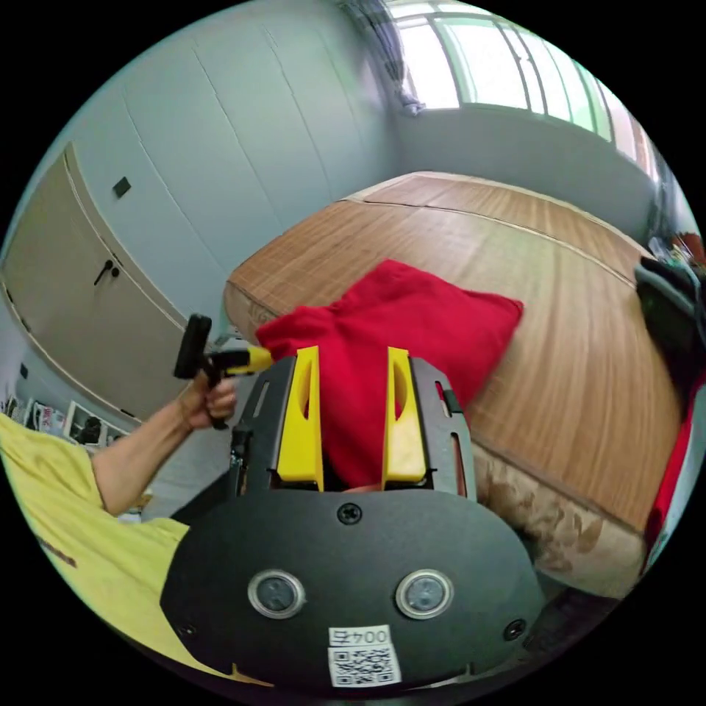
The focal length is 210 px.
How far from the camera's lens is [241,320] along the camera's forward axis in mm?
660

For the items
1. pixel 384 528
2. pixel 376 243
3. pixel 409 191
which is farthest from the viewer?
pixel 409 191

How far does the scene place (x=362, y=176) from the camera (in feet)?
5.02

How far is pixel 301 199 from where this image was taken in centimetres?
129.8

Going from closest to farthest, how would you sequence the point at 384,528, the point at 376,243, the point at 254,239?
the point at 384,528 → the point at 376,243 → the point at 254,239

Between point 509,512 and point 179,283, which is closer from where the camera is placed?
point 509,512

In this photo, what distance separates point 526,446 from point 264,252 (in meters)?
1.06

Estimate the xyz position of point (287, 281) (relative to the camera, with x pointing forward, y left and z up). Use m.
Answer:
(0.593, 0.202, 0.234)

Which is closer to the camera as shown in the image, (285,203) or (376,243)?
(376,243)

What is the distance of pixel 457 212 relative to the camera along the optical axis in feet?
2.01

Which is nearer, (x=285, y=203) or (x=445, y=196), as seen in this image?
(x=445, y=196)

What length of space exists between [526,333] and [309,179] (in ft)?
5.81

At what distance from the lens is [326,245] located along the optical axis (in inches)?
26.20

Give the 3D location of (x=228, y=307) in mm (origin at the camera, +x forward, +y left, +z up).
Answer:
(747, 516, 208)

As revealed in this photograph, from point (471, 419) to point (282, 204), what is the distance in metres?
1.69

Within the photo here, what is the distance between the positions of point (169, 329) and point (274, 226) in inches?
40.00

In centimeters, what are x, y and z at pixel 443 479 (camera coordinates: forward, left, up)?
(5.7, -3.0, -4.1)

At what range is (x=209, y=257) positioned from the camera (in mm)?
1044

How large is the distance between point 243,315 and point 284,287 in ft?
0.65

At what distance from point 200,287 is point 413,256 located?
1315mm

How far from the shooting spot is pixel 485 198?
2.191 feet

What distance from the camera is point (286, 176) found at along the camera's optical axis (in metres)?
1.10

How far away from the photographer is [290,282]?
58.3cm
